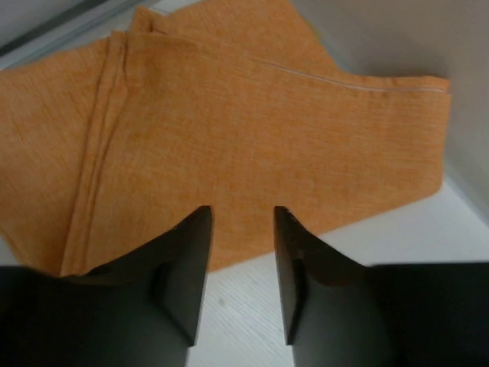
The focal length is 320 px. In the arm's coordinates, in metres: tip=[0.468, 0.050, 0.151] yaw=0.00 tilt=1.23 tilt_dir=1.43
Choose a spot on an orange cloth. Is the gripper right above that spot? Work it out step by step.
Orange cloth: at (219, 105)
Where the gripper would land: (203, 239)
Error right in the image: about 0.008 m
Error up in the image: about 0.117 m
Image right, in the arm's axes = (cos(yaw), sin(yaw)) = (cos(0.00), sin(0.00)) = (1.000, 0.000)
Image up, in the arm's axes = (-sin(yaw), cos(yaw)) = (0.000, 1.000)
Move = error right * image right + error up * image up = 0.008 * (1.000, 0.000) + 0.117 * (0.000, 1.000) = (0.008, 0.117) m
Goal = tip + move = (0.468, 0.050) + (0.008, 0.117) = (0.476, 0.167) m
Distance to move = sqrt(0.008^2 + 0.117^2) = 0.117 m
Lined up (within 0.02 m)? 0.117 >= 0.02, so no
